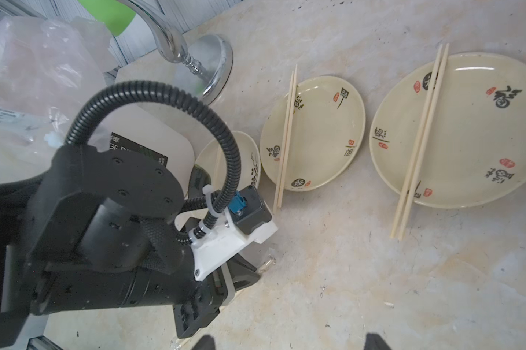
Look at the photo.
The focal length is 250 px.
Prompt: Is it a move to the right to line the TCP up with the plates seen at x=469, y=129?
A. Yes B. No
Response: A. Yes

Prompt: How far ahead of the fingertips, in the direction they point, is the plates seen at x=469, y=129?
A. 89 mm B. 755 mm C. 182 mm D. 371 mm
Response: C. 182 mm

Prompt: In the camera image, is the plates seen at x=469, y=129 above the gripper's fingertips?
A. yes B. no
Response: A. yes

